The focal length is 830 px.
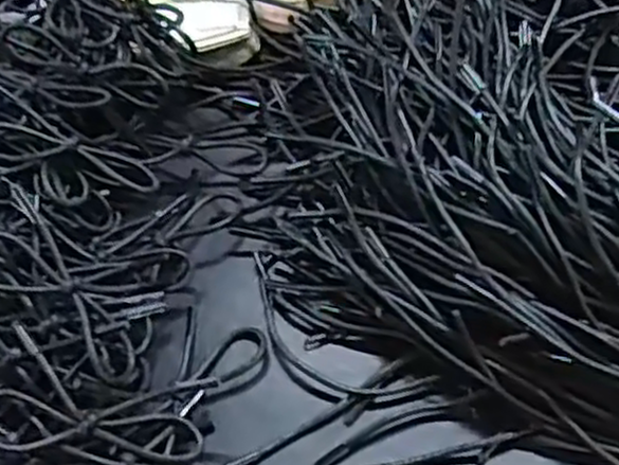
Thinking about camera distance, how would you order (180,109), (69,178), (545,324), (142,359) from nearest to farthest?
(545,324)
(142,359)
(69,178)
(180,109)

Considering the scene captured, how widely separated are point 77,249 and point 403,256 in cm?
12.7

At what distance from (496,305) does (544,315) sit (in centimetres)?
1.6

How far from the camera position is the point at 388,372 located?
0.999 ft

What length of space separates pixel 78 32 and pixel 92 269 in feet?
0.40

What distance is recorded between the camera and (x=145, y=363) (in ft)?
1.01

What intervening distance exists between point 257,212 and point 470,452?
0.13 metres

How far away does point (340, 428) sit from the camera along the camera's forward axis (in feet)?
0.98

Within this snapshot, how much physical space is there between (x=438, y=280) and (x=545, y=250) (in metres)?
0.04

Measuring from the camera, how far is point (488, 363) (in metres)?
0.29

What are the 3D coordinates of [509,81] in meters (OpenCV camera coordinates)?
(0.078, -0.059, 0.321)

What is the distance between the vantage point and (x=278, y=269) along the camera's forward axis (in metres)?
0.34

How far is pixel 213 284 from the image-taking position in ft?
1.10

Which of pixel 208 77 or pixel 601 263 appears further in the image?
pixel 208 77

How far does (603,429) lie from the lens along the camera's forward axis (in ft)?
0.91

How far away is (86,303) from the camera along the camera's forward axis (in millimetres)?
294

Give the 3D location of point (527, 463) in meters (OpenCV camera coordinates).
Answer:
(0.075, 0.079, 0.286)

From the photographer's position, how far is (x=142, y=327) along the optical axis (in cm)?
31.2

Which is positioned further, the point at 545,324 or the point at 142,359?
the point at 142,359

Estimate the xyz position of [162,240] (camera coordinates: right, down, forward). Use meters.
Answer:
(-0.059, 0.003, 0.336)

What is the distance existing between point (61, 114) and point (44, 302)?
99mm

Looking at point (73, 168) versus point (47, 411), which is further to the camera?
point (73, 168)

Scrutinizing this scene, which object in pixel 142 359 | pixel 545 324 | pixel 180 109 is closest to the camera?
pixel 545 324
